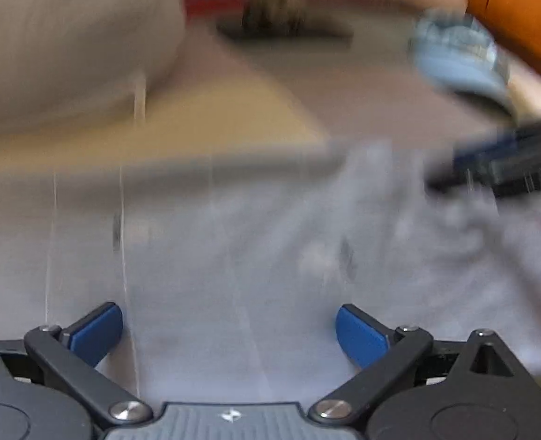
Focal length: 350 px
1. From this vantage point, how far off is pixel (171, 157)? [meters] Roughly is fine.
~0.21 m
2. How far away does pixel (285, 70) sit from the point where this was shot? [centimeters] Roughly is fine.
~31 cm
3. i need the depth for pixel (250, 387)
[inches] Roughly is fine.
~5 in
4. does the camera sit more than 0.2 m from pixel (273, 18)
yep
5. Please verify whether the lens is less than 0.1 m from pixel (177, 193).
nope
